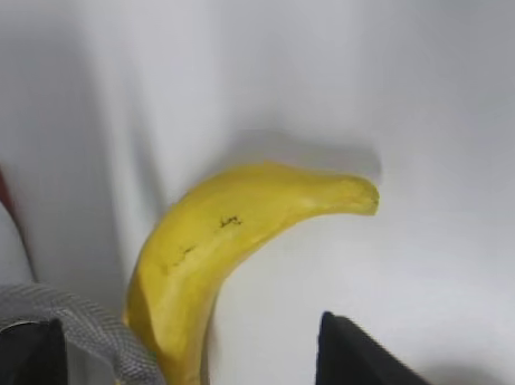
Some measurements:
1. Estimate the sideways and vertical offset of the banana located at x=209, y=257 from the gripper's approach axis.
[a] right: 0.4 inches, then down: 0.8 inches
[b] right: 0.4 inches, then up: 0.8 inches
a
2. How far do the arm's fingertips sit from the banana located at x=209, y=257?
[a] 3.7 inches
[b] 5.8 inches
a
